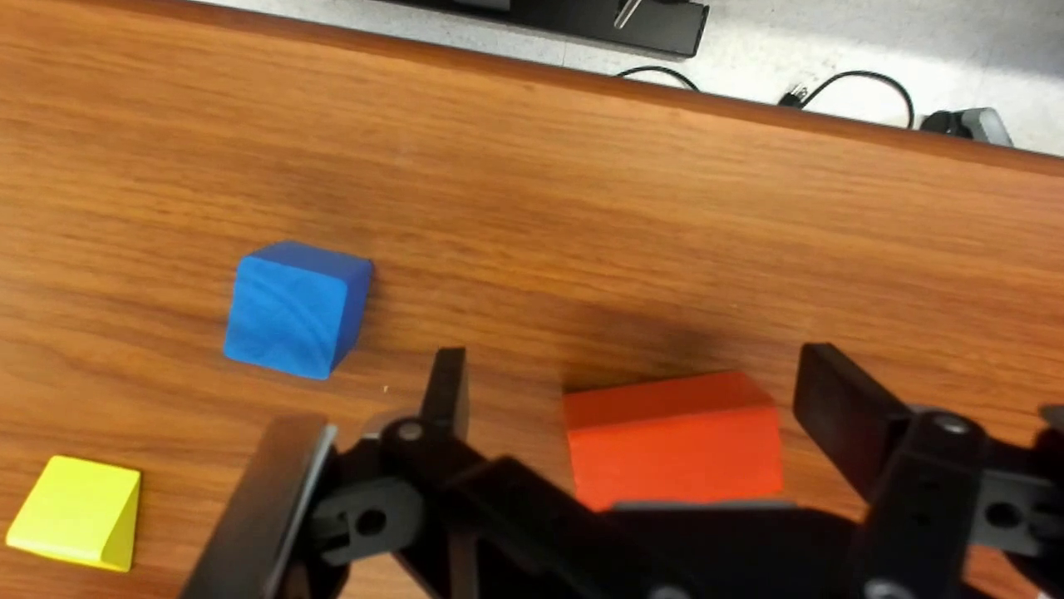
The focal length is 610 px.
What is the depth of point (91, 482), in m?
0.201
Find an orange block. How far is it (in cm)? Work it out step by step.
Pixel: (674, 439)
Edges: (570, 454), (777, 430)
Apparent size = sqrt((777 - 570)^2 + (454 - 430)^2) = 208 px
Real size ≈ 5.2 cm
Depth = focal length * real size / apparent size = 610 * 5.2 / 208 = 15.2 cm
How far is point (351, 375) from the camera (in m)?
0.199
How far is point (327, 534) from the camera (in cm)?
10.8
